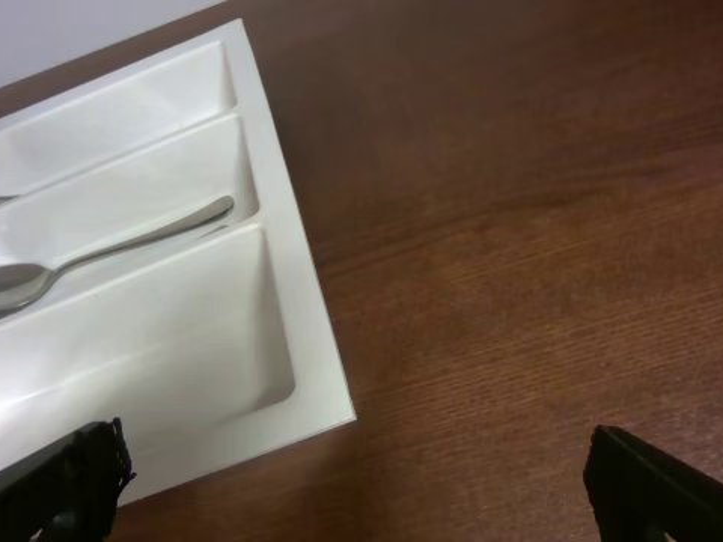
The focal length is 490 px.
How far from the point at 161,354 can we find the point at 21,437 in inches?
3.27

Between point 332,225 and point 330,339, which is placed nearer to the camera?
point 330,339

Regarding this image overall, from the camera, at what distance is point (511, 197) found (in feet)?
0.884

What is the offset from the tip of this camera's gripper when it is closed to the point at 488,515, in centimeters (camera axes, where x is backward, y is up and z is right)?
(-8.7, -5.6, 5.0)

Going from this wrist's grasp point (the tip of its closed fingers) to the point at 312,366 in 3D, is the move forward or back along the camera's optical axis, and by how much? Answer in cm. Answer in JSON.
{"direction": "forward", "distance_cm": 7.9}

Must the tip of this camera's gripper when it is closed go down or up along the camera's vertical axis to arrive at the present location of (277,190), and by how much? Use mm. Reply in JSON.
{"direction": "up", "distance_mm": 74}

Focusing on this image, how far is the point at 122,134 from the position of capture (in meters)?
0.381

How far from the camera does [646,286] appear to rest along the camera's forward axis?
0.723 ft

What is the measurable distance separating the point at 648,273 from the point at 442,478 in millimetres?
131

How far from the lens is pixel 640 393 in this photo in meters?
0.195

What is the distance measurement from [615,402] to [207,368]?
0.187 m

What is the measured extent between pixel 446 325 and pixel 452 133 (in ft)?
0.462

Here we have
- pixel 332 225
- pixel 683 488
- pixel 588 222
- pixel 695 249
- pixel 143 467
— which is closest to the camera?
pixel 683 488

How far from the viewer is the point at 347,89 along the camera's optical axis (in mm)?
371

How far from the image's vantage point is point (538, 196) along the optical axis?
266mm

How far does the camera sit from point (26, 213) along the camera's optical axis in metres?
0.304

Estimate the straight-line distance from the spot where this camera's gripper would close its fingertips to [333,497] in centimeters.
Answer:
11.8

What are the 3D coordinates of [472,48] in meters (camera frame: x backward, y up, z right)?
(-0.364, 0.166, 0.082)

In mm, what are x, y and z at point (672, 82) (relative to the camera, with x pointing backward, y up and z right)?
(-294, 113, 186)

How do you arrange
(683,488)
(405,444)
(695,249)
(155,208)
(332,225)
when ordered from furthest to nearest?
(155,208) → (332,225) → (695,249) → (405,444) → (683,488)

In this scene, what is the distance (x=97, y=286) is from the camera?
0.233 m

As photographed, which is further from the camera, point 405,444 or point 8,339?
point 8,339

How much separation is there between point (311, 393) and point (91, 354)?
155mm

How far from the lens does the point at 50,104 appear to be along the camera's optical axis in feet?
1.190

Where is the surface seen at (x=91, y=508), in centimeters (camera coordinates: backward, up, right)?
(-8.4, -4.2, -4.8)

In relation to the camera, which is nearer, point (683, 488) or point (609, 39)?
point (683, 488)

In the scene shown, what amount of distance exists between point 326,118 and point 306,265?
0.189 meters
